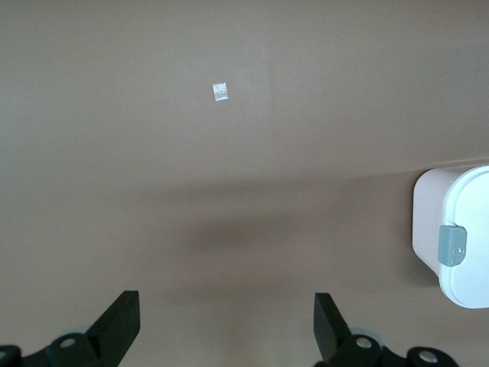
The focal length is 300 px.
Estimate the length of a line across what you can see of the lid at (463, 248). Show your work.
True size ~ 21.6 cm
Endpoints: (463, 173), (463, 306)
Size in the image = 306 - 173 = 133 px
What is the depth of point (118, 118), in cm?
55.4
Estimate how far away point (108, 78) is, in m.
0.540
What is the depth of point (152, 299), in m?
0.634
